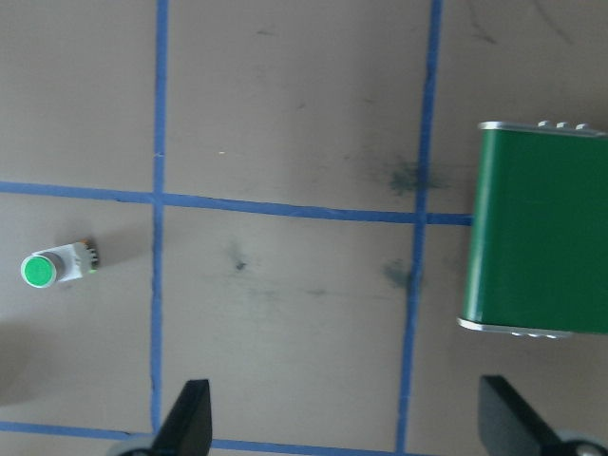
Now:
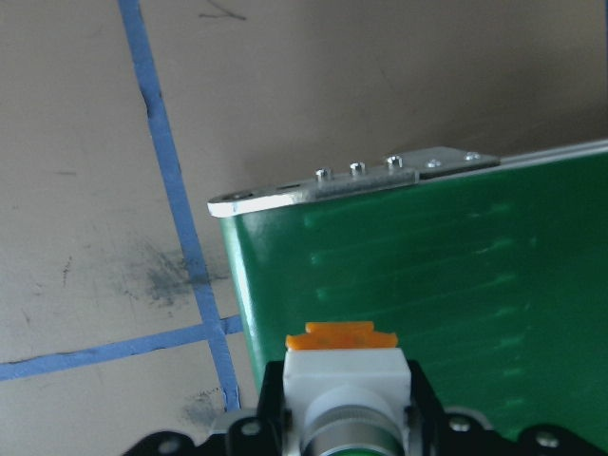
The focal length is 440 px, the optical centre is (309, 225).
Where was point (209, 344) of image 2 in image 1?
[414, 227]
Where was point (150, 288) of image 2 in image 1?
[391, 181]
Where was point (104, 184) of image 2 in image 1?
[387, 113]
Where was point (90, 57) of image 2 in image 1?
[405, 42]
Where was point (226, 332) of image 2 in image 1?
[427, 222]
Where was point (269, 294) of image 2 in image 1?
[504, 174]
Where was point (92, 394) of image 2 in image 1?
[332, 240]
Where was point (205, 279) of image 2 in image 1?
[425, 185]
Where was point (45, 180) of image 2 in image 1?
[355, 102]
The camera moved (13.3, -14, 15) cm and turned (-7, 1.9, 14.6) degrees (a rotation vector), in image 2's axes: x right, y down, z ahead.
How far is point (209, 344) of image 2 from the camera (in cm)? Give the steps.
In image 1: (414, 227)
Lens distortion: small
Without the rotation = (414, 227) rotated by (7, -1.9, -14.6) degrees = (390, 149)
Parallax in y = 149 − 344 = -195 px
Pixels from centre = 149 − 225 = -76 px
Depth = (focal length × move down − pixels from centre × move ahead) / parallax = (440 × (-14) − (-76) × 15) / (-195) = (-6160 − (-1140)) / (-195) = -5020 / (-195) = 25.7 cm
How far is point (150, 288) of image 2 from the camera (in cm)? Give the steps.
In image 1: (391, 181)
Lens distortion: small
Without the rotation = (391, 181) rotated by (7, -1.9, -14.6) degrees = (357, 109)
Parallax in x = 357 − 150 = 207 px
Pixels from centre = 357 − 309 = 48 px
Depth = (focal length × move right − pixels from centre × move ahead) / parallax = (440 × 13.3 − 48 × 15) / 207 = (5852 − 720) / 207 = 5132 / 207 = 24.8 cm
